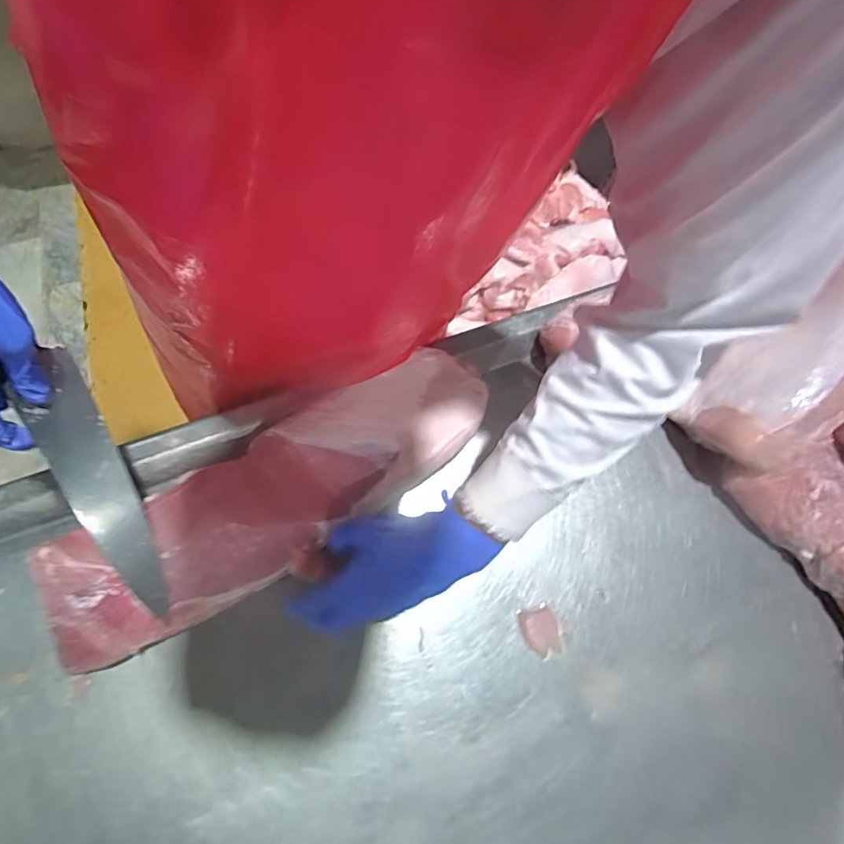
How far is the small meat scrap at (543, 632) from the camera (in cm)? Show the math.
Opposite edges: (530, 608), (551, 657)
Real size ≈ 5.4 cm
Apparent size = √((551 - 530)² + (657 - 608)²) = 53 px
Focal length ≈ 500 px
Distance from the camera = focal length × real size / apparent size = 500 × 5.4 / 53 = 50.9 cm
